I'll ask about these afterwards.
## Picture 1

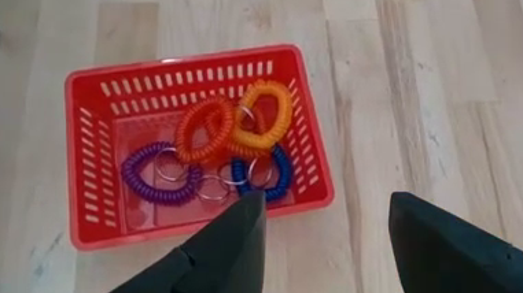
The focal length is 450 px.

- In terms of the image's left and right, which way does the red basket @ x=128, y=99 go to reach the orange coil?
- Right
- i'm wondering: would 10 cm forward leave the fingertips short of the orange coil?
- Yes
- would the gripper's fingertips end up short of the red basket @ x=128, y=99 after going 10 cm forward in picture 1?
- Yes
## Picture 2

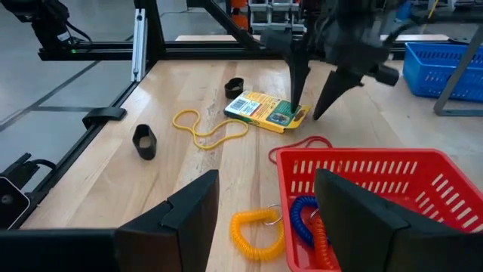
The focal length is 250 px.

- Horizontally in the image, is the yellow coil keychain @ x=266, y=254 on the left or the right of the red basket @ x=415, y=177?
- Left
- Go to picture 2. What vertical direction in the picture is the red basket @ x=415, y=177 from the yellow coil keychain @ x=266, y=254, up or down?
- Up
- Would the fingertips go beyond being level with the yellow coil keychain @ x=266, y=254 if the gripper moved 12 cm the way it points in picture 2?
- Yes
